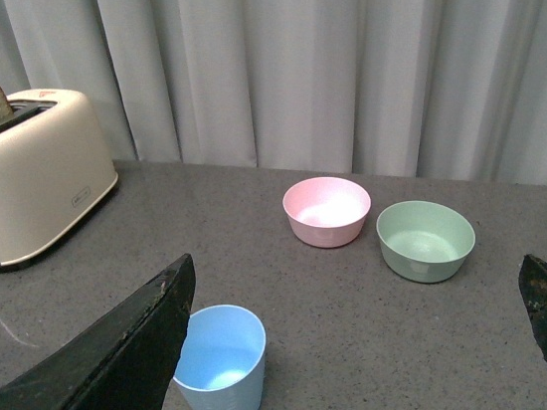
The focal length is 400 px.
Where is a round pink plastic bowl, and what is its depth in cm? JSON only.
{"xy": [326, 208], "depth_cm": 59.4}
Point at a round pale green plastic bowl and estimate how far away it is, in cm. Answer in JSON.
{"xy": [428, 240], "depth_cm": 52.9}
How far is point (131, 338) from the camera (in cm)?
7.1
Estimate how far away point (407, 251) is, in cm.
51.6
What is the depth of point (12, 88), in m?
0.689
